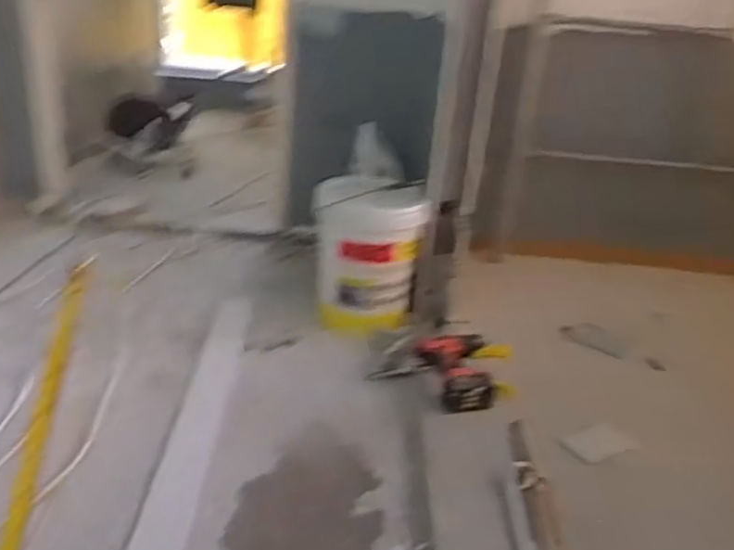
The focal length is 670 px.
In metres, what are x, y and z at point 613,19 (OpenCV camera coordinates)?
(0.756, -0.784, 2.101)

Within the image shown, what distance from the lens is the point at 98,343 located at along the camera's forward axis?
1621mm

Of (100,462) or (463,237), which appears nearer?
(100,462)

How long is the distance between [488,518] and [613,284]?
113.6cm

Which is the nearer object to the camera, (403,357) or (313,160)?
(403,357)

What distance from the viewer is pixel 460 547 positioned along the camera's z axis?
1157 millimetres

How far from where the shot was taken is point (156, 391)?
1.559 m

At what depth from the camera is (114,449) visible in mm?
1355

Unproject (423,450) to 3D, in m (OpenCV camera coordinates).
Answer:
(0.118, 0.363, 1.399)

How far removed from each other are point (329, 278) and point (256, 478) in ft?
2.177

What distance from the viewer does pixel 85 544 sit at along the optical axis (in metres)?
1.128

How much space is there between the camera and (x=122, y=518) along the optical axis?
1198mm

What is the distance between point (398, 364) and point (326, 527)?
1.713 feet

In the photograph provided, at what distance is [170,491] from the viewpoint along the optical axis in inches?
50.25

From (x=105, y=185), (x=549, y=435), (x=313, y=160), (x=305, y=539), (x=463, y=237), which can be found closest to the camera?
(x=305, y=539)

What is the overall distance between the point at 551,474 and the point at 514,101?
3.454ft

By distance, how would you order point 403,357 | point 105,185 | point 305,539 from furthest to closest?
point 105,185 > point 403,357 > point 305,539

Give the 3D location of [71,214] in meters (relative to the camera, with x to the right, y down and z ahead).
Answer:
(-1.061, -0.217, 2.400)

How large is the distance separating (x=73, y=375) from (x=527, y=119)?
4.613ft

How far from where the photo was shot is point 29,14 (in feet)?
7.072

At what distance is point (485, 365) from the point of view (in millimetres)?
1728

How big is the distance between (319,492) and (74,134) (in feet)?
6.539

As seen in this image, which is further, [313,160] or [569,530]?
[313,160]
